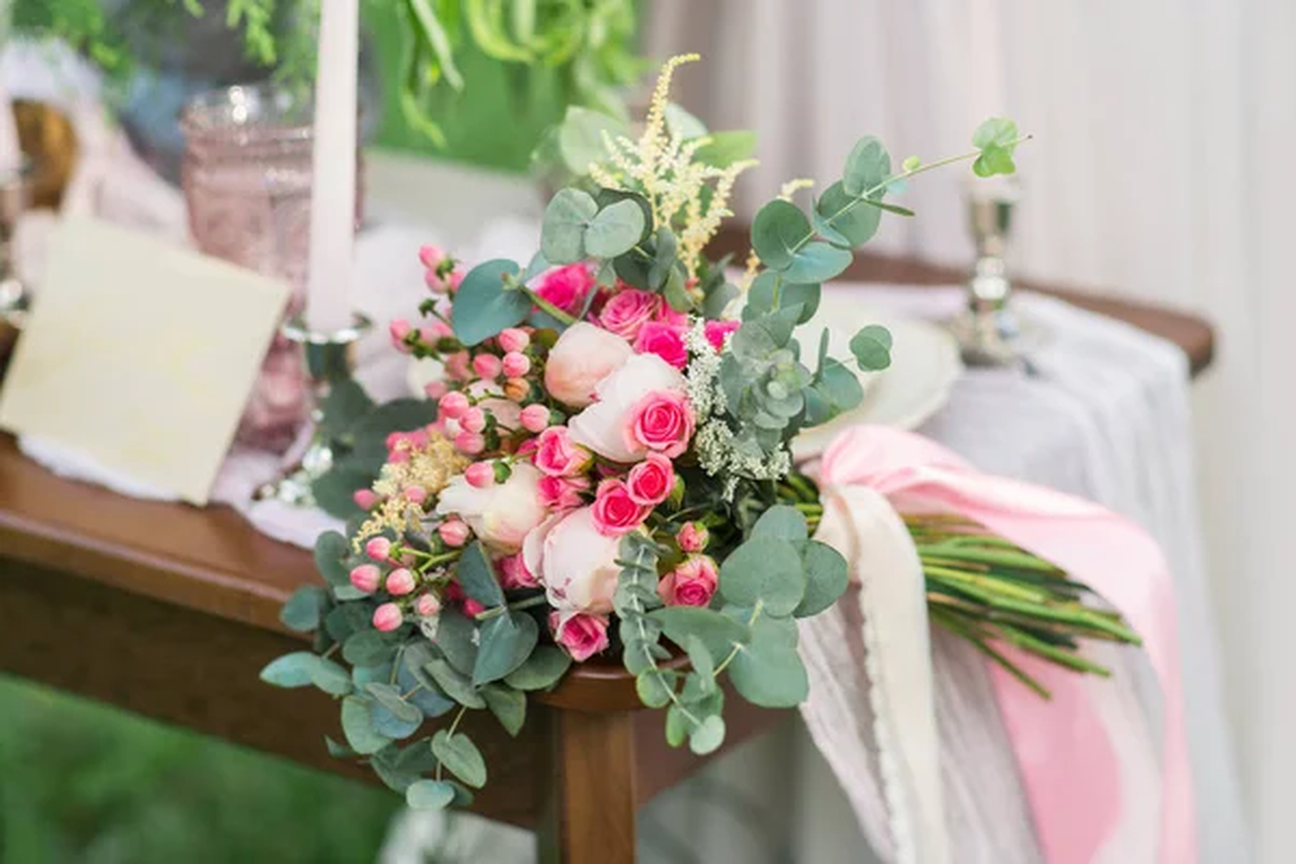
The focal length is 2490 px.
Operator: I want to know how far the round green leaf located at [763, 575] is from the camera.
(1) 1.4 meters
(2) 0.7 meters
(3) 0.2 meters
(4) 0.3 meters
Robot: 1
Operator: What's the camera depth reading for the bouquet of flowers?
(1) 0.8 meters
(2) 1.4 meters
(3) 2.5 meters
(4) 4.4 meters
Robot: 2
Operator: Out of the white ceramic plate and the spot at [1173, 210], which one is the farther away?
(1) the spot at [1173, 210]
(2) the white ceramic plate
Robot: 1
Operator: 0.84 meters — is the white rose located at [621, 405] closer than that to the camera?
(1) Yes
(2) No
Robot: 2
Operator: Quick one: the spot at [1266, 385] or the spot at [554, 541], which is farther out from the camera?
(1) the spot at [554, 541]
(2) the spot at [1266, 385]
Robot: 2
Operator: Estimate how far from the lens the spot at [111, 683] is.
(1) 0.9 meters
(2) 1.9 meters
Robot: 2
